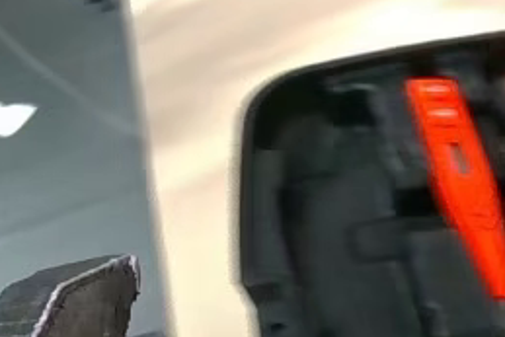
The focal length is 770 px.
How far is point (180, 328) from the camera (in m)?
0.258
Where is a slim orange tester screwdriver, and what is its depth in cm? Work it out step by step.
Location: (461, 180)
Edge pixels: (449, 223), (502, 209)
Size in the image = √((502 − 449)² + (223 − 209)²) = 55 px
Real size ≈ 1.8 cm
Depth = focal length × real size ÷ size in the image = 770 × 1.8 ÷ 55 = 25.2 cm
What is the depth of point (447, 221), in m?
0.268
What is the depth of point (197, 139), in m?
0.318
